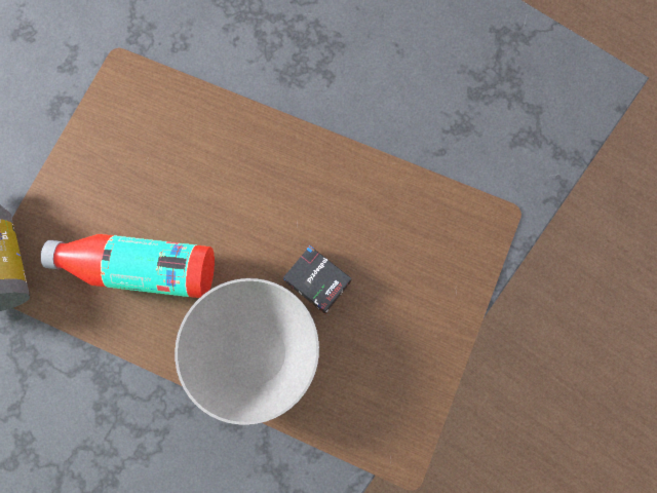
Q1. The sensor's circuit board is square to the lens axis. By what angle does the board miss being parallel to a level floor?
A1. 14 deg

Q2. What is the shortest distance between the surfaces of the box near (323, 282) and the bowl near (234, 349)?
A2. 1.9 cm

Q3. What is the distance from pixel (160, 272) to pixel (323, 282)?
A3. 16.8 cm

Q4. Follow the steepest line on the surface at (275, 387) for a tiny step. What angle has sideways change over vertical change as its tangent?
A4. 47 deg

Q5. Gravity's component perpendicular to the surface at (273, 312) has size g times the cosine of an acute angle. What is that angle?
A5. 45 deg

